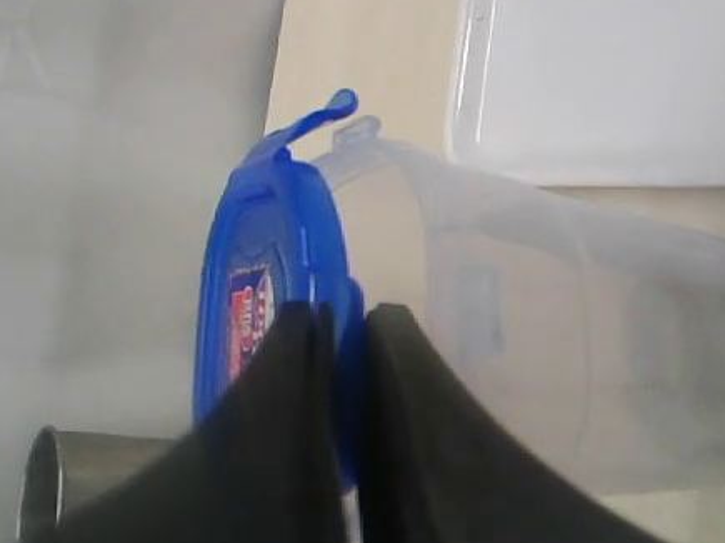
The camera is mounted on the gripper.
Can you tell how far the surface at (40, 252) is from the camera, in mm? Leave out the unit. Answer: 556
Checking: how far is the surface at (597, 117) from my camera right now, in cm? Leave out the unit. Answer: 33.5
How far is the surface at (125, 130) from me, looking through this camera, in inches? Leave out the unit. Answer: 22.6
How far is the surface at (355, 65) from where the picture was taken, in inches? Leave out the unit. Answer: 20.2
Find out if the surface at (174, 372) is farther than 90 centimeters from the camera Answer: No.
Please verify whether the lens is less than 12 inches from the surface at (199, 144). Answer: No.
